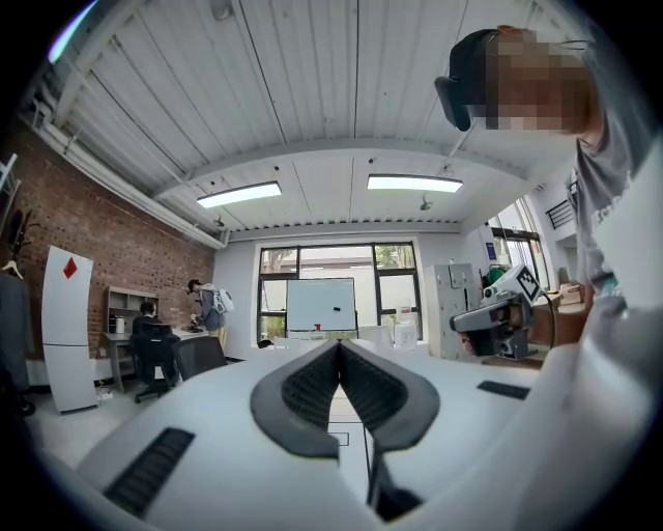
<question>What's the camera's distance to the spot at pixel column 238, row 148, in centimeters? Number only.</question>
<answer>133.4</answer>
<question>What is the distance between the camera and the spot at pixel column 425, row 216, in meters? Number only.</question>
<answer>2.867</answer>
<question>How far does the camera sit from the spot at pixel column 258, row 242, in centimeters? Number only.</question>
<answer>330.6</answer>
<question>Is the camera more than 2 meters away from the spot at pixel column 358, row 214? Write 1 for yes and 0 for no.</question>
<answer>1</answer>
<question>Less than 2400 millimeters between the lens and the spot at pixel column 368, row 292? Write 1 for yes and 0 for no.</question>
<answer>0</answer>
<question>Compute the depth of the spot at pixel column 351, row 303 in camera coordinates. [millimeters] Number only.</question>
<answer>2568</answer>
